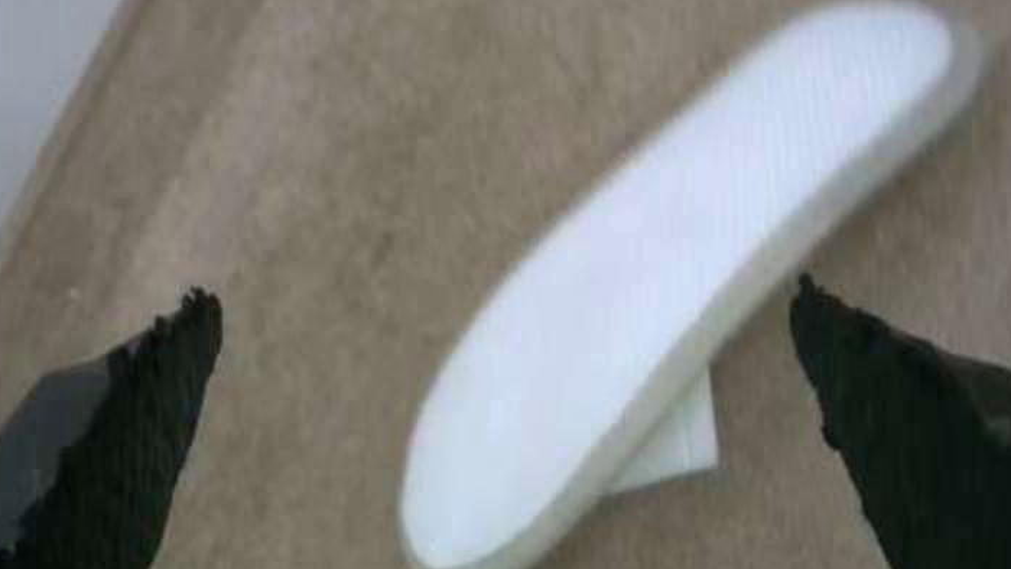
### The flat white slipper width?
8.1 centimeters

